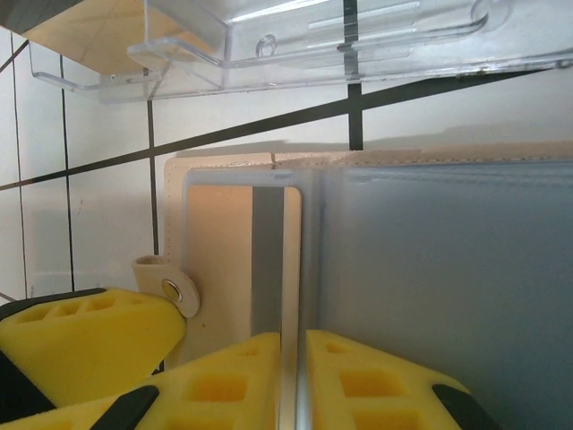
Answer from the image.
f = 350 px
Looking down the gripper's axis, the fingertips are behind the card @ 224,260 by 3.2 cm.
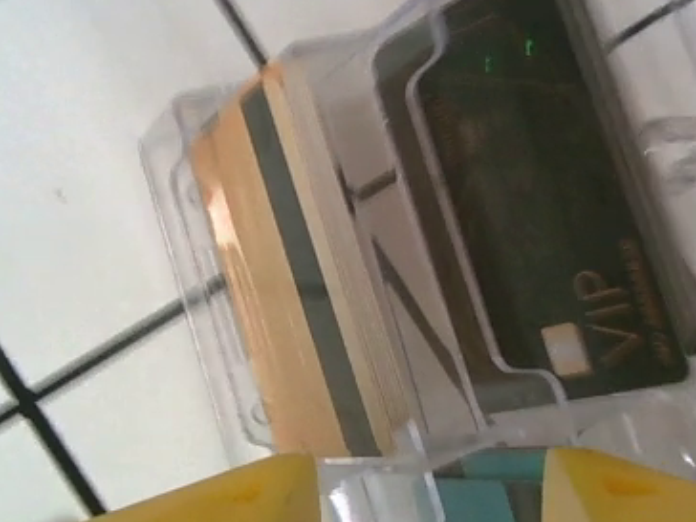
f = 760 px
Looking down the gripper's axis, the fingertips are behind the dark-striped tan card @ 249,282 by 9.2 cm.
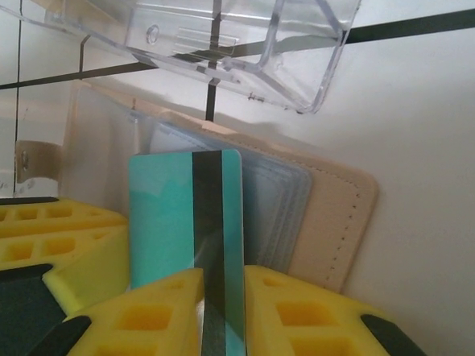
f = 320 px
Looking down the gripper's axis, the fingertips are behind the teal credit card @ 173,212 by 2.0 cm.
